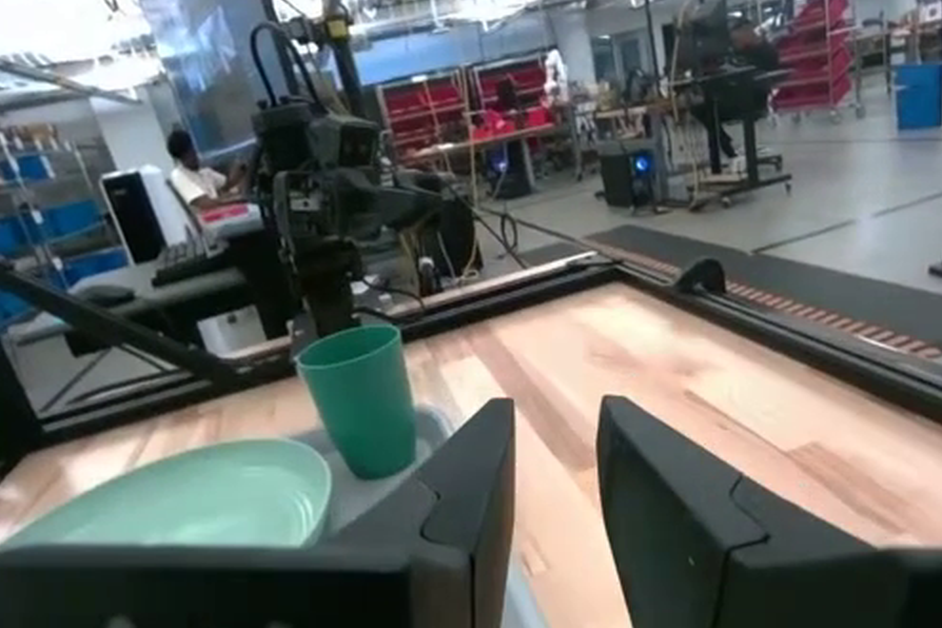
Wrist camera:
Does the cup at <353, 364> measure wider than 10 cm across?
no
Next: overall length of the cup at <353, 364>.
It's about 12.3 cm long.
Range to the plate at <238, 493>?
It's roughly 49.2 cm from the lens.
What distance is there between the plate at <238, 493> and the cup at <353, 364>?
About 15.9 cm.
